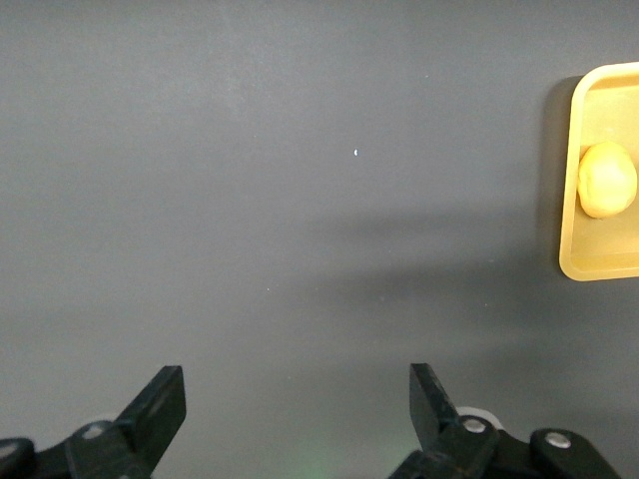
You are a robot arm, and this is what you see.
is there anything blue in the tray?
No, nothing blue
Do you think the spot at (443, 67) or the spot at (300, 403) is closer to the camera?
the spot at (443, 67)
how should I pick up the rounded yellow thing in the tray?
Grip it gently around its middle so the smooth, rounded sides don't slip out.
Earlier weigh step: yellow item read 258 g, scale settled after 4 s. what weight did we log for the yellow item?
258 g
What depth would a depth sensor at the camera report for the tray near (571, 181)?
0.470 metres
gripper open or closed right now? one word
Open
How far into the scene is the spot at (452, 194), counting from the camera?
0.504 metres
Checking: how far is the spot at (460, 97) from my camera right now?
0.471 metres
